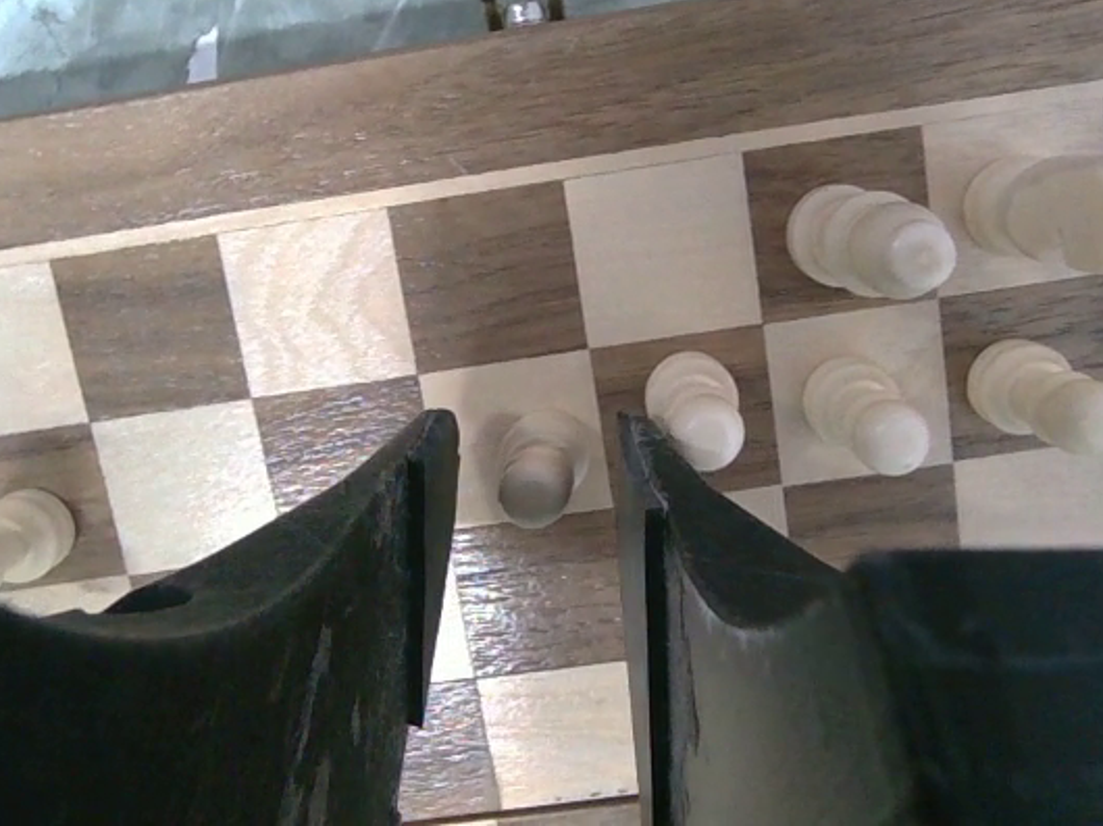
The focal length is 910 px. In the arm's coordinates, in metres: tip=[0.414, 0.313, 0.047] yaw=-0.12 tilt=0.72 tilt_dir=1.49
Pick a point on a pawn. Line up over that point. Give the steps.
Pawn: pixel (1035, 398)
Going straight down, the gripper lands at: (539, 421)
Gap right in the image ≈ 0.079 m
Gap up in the image ≈ 0.007 m
Image right, in the arm's axes = (cos(yaw), sin(yaw)) = (cos(-0.12), sin(-0.12)) = (0.993, -0.120)
Image up, in the arm's axes = (-sin(yaw), cos(yaw)) = (0.120, 0.993)
Move = gap right × image right + gap up × image up = 0.079 × (0.993, -0.120) + 0.007 × (0.120, 0.993) = (0.079, -0.003) m
Goal = tip + move = (0.414, 0.313) + (0.079, -0.003) = (0.493, 0.310) m
Length of the move = √(0.079² + (-0.003)²) = 0.079 m
Lined up already (within 0.02 m)? 0.079 ≥ 0.02, so no
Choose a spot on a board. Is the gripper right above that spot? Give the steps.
Board: pixel (127, 304)
Going straight down, the gripper lands at: (539, 421)
Gap right in the image ≈ -0.074 m
Gap up in the image ≈ 0.019 m
Image right, in the arm's axes = (cos(yaw), sin(yaw)) = (cos(-0.12), sin(-0.12)) = (0.993, -0.120)
Image up, in the arm's axes = (-sin(yaw), cos(yaw)) = (0.120, 0.993)
Move = gap right × image right + gap up × image up = -0.074 × (0.993, -0.120) + 0.019 × (0.120, 0.993) = (-0.071, 0.028) m
Goal = tip + move = (0.414, 0.313) + (-0.071, 0.028) = (0.343, 0.341) m
Length of the move = √((-0.071)² + 0.028²) = 0.076 m
Lined up (within 0.02 m)? 0.076 ≥ 0.02, so no
